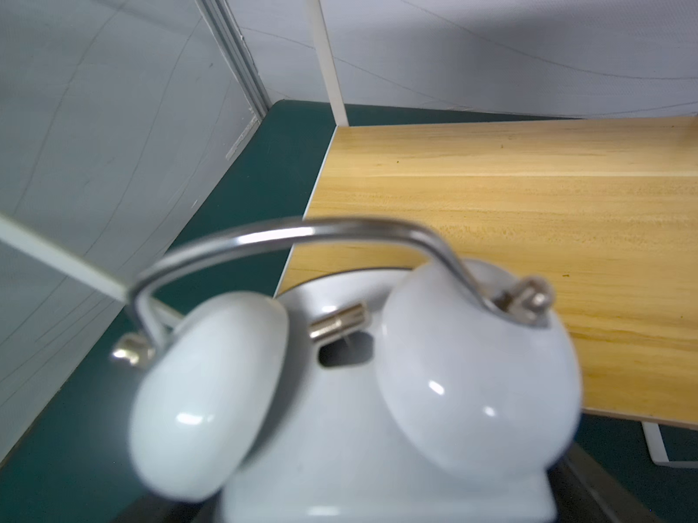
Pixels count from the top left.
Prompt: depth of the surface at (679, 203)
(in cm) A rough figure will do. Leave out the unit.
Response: 16

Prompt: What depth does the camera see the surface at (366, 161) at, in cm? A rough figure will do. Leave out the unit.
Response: 25

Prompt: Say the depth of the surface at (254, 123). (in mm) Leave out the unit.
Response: 641

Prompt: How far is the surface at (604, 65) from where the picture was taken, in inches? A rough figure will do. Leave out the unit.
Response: 15

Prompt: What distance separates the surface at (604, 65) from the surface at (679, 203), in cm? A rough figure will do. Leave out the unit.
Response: 34

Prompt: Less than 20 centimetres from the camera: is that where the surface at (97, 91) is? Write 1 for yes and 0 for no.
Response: 0

